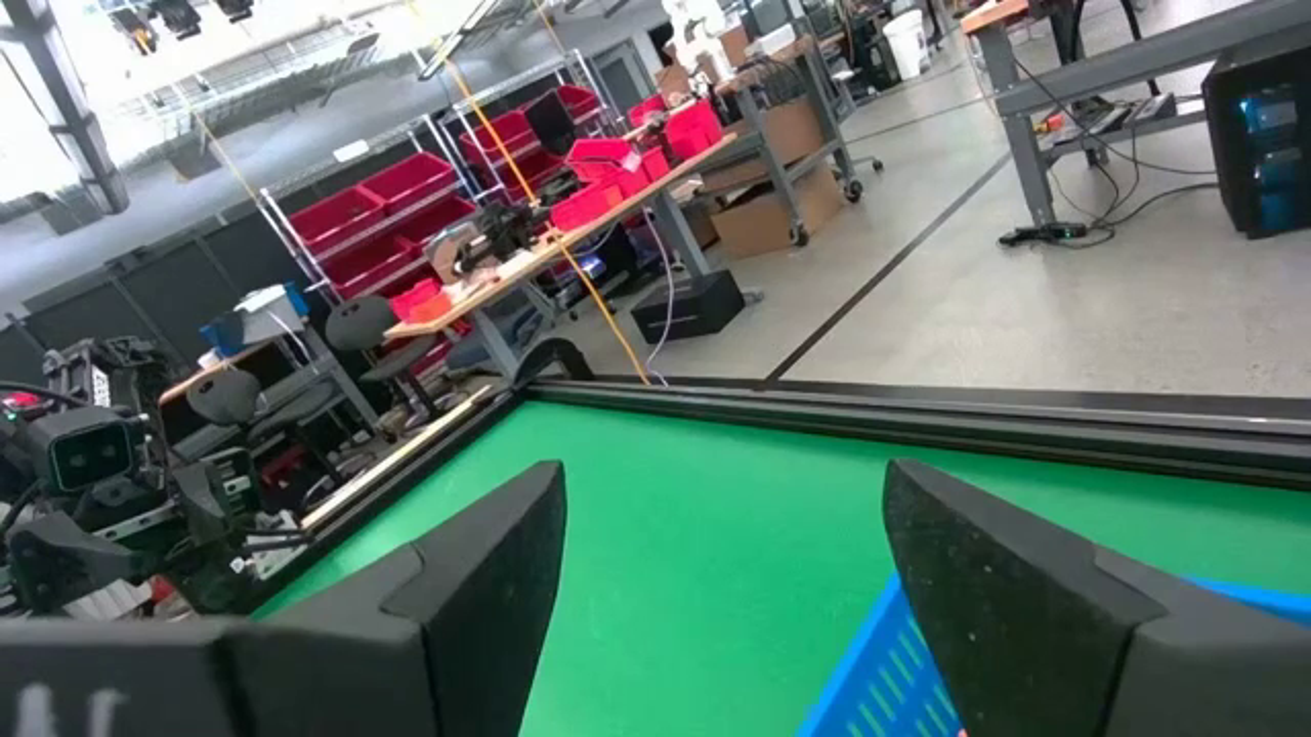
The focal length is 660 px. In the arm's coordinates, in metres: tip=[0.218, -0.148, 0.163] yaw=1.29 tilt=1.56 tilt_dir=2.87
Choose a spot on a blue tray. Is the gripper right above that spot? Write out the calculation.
Blue tray: pixel (885, 699)
Where the gripper would land: below the image
Error right in the image ≈ 0.002 m
Error up in the image ≈ 0.055 m
Image right, in the arm's axes = (cos(yaw), sin(yaw)) = (cos(1.29), sin(1.29)) = (0.277, 0.961)
Image up, in the arm's axes = (-sin(yaw), cos(yaw)) = (-0.961, 0.277)
Move = error right × image right + error up × image up = 0.002 × (0.277, 0.961) + 0.055 × (-0.961, 0.277) = (-0.052, 0.017) m
New position = tip + move = (0.218, -0.148) + (-0.052, 0.017) = (0.166, -0.131) m
Distance to move = √((-0.052)² + 0.017²) = 0.055 m
Lined up (within 0.02 m)? 0.055 ≥ 0.02, so no
